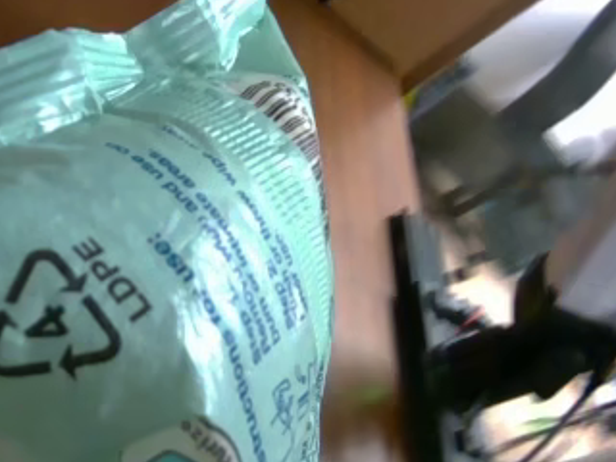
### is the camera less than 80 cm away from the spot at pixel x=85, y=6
yes

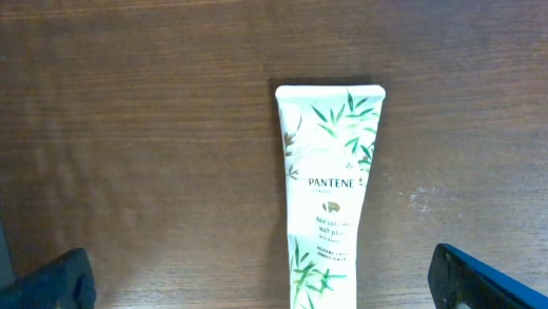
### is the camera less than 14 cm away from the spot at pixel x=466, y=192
no

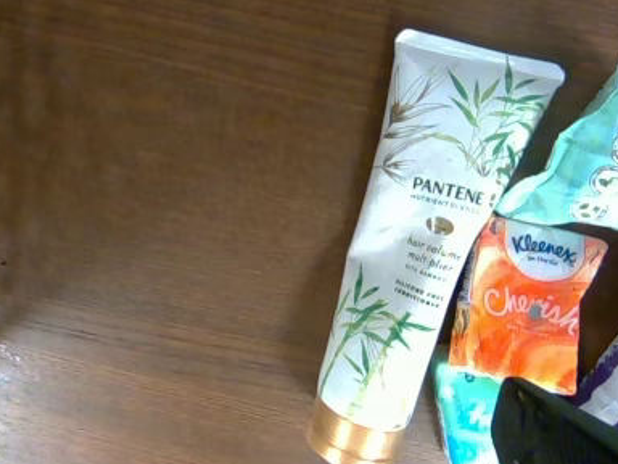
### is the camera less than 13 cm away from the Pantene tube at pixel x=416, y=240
no

